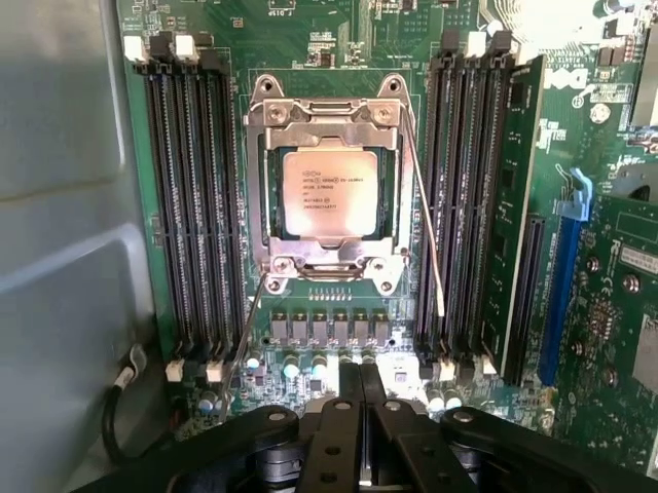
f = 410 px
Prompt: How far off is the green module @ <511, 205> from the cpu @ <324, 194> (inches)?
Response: Approximately 3.2 in

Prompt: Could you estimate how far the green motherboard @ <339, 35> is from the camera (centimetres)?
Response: Approximately 17.3 cm

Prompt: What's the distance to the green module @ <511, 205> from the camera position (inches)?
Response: Approximately 6.7 in

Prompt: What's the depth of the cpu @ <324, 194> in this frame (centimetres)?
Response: Approximately 18.4 cm

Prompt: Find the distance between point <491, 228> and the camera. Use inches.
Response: Approximately 7.5 in

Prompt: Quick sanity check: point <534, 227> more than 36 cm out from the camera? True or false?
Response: False

